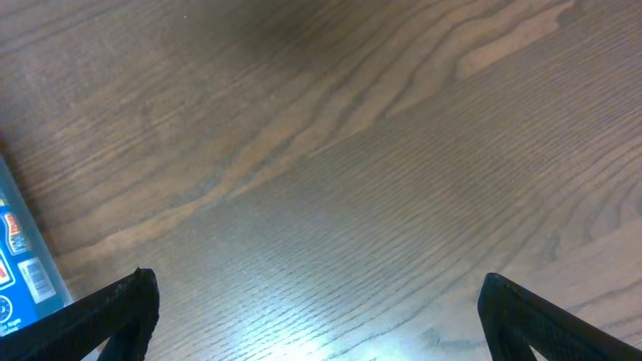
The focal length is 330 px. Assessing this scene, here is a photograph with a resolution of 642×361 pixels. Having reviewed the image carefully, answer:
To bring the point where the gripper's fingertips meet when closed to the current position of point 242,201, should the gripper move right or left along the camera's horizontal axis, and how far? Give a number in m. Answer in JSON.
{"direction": "left", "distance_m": 0.065}

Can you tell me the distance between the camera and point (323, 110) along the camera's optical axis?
0.279m

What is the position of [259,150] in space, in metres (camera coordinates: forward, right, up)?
(0.279, -0.050, 0.024)

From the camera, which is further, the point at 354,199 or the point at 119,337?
the point at 354,199

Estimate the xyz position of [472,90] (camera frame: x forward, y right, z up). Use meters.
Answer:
(0.282, 0.135, 0.077)

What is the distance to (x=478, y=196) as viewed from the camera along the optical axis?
0.283 metres

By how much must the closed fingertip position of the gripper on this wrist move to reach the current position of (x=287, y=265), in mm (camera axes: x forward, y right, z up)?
(186, -26, -40)

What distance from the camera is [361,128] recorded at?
28.0 cm

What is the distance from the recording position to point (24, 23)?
27.3 cm

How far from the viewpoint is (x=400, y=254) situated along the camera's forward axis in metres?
0.283

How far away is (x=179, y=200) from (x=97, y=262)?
0.089 meters

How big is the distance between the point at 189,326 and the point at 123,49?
24.4cm

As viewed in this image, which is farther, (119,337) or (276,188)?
(276,188)

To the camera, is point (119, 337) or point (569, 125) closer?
point (119, 337)

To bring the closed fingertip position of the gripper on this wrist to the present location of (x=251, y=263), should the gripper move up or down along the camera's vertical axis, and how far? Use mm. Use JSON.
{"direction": "down", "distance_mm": 38}

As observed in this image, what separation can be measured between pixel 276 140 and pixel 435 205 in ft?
0.488

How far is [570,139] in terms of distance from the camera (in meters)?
0.284

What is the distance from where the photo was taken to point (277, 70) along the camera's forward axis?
0.278 m

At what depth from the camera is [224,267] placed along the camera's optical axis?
11.01 inches

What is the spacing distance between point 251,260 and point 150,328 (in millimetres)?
188

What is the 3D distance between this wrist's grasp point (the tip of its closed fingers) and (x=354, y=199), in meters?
0.190

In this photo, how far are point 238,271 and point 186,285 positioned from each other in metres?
0.047

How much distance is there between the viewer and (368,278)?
0.926ft

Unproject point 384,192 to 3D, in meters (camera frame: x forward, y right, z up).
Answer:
(0.281, 0.058, -0.011)

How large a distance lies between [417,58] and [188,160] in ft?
0.709
